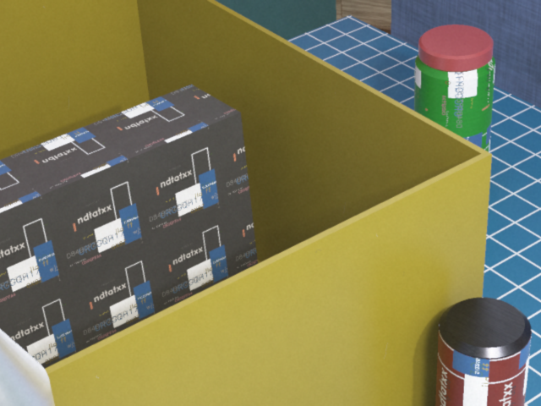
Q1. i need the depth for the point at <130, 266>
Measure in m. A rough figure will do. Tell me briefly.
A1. Roughly 0.80 meters.

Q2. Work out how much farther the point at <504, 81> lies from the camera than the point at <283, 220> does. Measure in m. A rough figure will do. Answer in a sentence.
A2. My estimate is 0.38 meters.

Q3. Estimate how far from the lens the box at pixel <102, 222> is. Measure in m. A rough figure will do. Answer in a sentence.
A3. I'd say 0.77 meters.

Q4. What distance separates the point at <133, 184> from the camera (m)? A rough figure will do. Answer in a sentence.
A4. That's 0.77 meters.

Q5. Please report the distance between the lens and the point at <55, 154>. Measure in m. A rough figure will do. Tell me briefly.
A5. 0.77 meters.

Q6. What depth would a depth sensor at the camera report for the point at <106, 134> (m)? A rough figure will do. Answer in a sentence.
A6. The point at <106, 134> sits about 0.79 meters away.

